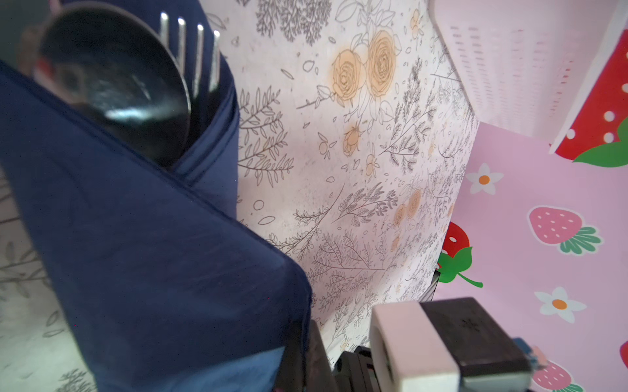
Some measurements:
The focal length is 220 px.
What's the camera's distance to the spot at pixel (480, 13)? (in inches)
6.0 inches

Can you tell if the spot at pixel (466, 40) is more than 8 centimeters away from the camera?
yes

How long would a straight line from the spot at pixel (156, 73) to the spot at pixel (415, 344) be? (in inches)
4.9 inches

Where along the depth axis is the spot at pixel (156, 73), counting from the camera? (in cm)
7.2 centimeters

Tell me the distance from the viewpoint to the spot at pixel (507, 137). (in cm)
43.5 centimeters

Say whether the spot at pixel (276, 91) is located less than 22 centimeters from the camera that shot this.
yes

